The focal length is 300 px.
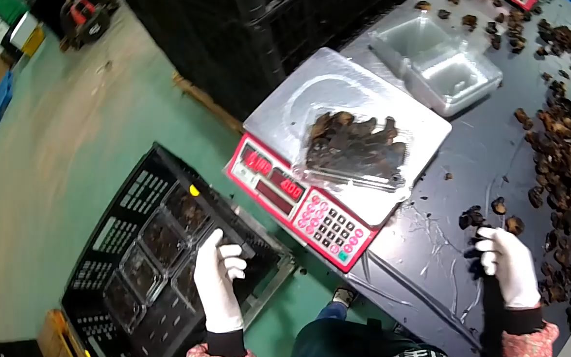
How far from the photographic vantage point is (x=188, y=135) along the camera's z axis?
1.671 meters

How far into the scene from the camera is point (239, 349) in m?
0.372

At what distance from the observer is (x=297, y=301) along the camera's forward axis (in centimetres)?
120.8

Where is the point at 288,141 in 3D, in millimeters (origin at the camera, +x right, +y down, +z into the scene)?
(5, -60, 491)

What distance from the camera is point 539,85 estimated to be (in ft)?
1.680

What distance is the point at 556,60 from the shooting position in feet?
1.681

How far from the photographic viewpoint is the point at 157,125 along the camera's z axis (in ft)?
5.832

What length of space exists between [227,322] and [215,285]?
52 millimetres

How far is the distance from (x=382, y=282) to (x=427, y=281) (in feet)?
0.274

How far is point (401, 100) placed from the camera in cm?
45.9

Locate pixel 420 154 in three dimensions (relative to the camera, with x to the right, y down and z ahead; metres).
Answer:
(0.204, -0.039, 0.422)

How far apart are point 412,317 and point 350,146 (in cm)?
32.4

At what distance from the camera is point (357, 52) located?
2.105 feet

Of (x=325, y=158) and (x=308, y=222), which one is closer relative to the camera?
(x=325, y=158)

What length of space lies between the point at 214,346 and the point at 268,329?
95.2 cm

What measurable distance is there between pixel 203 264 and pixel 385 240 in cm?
31.2

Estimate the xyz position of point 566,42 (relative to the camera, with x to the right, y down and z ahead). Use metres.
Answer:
(0.742, -0.431, 0.486)

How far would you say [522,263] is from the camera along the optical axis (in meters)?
0.320

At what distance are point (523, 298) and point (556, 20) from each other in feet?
2.978
